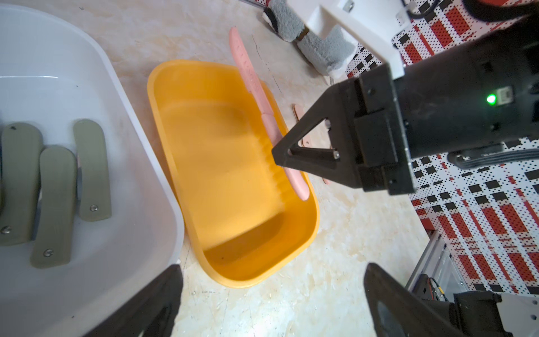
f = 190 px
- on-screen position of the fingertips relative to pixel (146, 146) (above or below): below
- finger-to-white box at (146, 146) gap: 6 in
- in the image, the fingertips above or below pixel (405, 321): above
